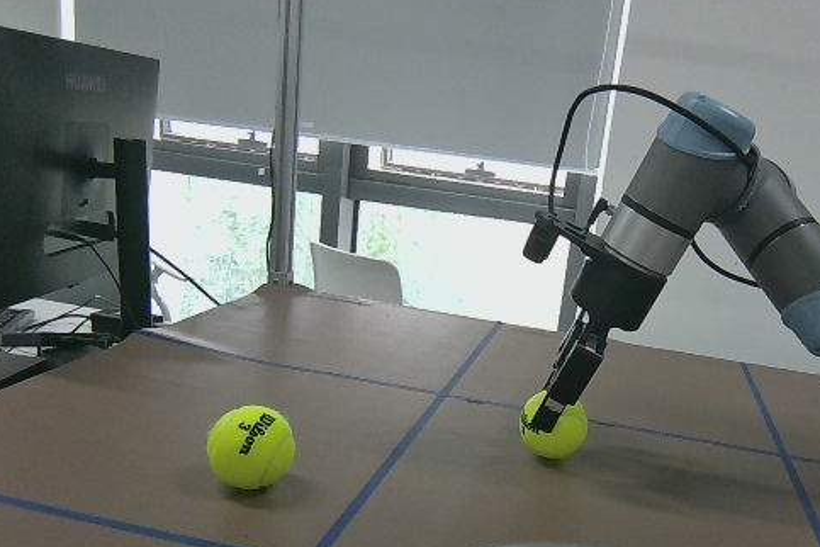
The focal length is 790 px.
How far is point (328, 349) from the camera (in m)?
1.042
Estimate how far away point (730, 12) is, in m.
2.100
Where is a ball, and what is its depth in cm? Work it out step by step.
Position in the image: (252, 442)
Edges: (207, 446), (294, 446)
Apparent span = 294 - 207 = 87 px
Actual span ~ 6.7 cm
Depth = focal length * actual span / apparent span = 790 * 6.7 / 87 = 60.8 cm
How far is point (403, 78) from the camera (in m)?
2.423
